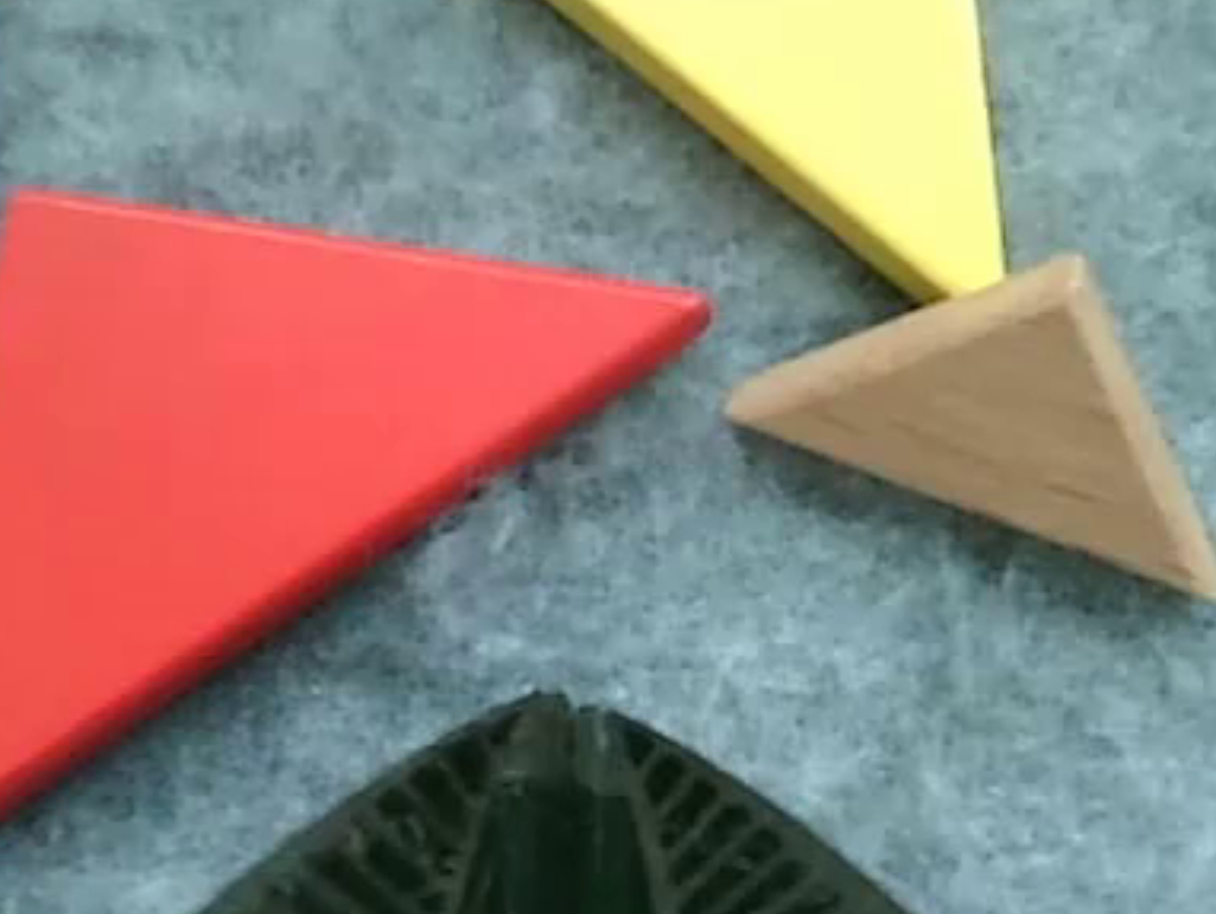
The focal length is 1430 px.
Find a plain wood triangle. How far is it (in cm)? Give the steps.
Pixel: (997, 412)
Opposite edges: (971, 510), (1066, 257)
Size in the image = sqrt((1066 - 971)**2 + (510 - 257)**2) = 270 px
Actual size ~ 2.5 cm
Distance from the camera = focal length * actual size / size in the image = 1430 * 2.5 / 270 = 13.2 cm
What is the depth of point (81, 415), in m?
0.132
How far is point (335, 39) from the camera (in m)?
0.146
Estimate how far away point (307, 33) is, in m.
0.146
